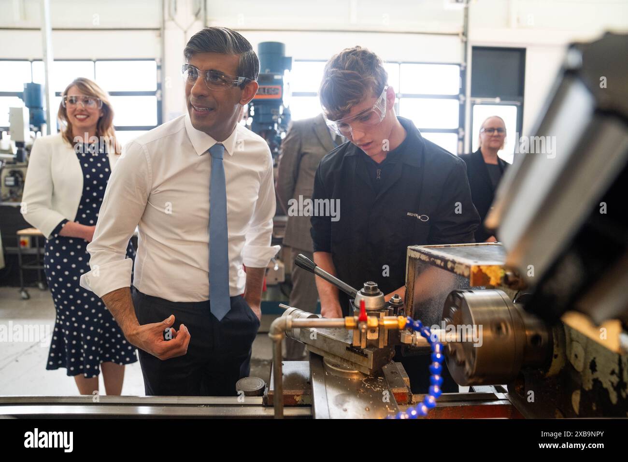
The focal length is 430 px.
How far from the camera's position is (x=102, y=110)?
1894 mm

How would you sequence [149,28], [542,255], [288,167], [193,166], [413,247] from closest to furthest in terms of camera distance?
1. [542,255]
2. [413,247]
3. [193,166]
4. [288,167]
5. [149,28]

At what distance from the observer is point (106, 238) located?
1.11 m

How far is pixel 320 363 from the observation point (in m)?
0.96

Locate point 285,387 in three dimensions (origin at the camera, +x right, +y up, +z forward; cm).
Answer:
(-6, -33, 92)

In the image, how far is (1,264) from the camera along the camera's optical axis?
407 centimetres

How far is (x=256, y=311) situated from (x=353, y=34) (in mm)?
4508

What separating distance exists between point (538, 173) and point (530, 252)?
75 millimetres

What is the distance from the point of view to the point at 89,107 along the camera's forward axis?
72.2 inches

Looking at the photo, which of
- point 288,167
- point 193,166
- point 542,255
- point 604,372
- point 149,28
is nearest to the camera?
point 542,255

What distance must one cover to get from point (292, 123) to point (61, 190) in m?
1.35

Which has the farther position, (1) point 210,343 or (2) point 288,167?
(2) point 288,167

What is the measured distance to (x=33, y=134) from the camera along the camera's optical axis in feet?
14.5

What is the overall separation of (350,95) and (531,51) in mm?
5066

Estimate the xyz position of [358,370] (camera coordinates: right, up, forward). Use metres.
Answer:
(0.09, -0.29, 0.89)

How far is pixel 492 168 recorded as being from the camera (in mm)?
2590

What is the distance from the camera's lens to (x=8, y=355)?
2.86 meters

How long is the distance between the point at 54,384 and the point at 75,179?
138 centimetres

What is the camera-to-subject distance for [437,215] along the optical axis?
49.9 inches

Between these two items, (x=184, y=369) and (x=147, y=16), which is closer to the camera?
(x=184, y=369)

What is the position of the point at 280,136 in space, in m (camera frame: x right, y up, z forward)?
(-0.25, 0.70, 3.22)

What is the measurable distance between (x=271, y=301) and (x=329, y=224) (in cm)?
200
